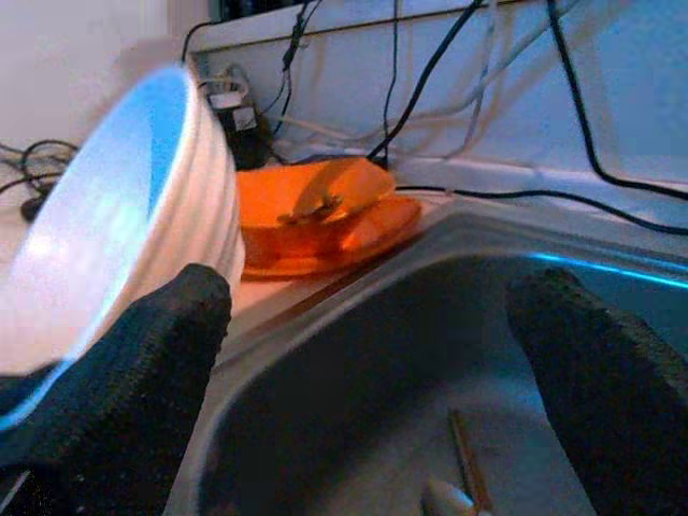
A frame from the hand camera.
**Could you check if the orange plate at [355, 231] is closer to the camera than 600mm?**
yes

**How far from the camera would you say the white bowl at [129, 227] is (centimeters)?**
25.2cm

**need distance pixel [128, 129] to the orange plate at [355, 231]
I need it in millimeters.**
228mm

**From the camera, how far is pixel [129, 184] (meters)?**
0.250m

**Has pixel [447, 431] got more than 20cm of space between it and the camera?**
yes

